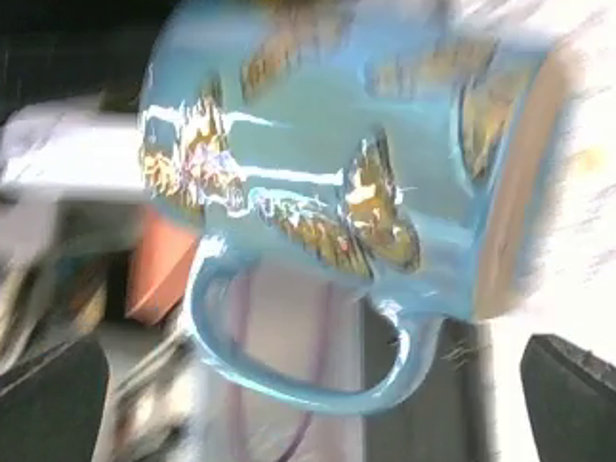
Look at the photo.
Operator: Fingertips: closer than 10 cm to the floral teal mug?
Robot: yes
